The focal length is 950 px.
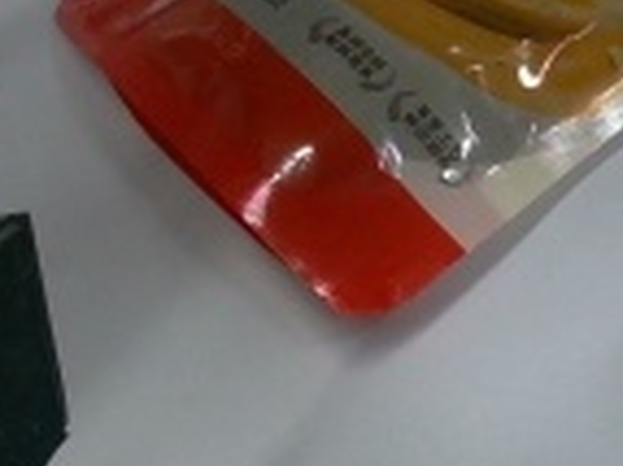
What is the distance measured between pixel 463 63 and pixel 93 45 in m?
0.064

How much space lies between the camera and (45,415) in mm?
93

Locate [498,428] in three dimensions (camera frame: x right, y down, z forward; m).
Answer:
(0.027, 0.028, 0.134)

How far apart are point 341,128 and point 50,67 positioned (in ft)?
0.205

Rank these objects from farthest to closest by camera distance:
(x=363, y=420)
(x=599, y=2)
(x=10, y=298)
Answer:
(x=599, y=2) → (x=363, y=420) → (x=10, y=298)

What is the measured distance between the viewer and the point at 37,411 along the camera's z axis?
9.1 cm

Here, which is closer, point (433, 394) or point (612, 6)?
point (433, 394)

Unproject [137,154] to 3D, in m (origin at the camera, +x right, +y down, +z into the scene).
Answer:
(-0.029, -0.013, 0.166)

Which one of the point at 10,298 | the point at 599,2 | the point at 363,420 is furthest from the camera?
the point at 599,2

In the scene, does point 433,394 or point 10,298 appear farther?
point 433,394

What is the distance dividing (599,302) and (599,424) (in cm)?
2.0

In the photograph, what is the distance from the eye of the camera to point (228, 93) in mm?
151

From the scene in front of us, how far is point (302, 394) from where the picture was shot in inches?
5.52

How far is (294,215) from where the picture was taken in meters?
0.142

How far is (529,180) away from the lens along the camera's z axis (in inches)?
5.83

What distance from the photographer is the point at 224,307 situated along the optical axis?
149 mm

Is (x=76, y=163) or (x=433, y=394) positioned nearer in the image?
(x=433, y=394)

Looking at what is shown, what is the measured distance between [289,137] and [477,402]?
4.9cm

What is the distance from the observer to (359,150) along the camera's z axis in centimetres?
14.4

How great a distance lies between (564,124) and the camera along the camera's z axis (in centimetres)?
15.2

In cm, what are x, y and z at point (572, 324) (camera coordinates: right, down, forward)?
(4.0, 1.4, 14.1)

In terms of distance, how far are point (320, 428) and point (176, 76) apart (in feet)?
0.199
